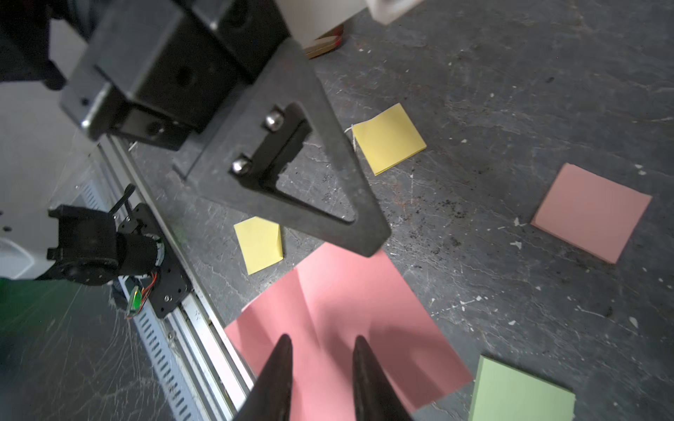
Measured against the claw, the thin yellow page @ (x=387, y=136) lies right.
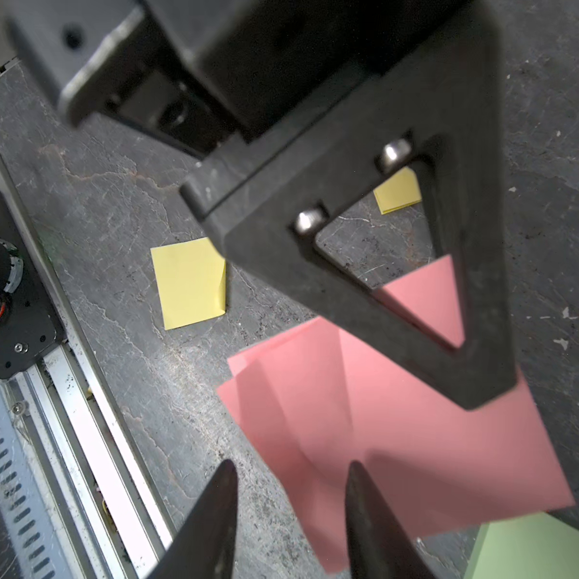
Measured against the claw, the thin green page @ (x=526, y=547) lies right.
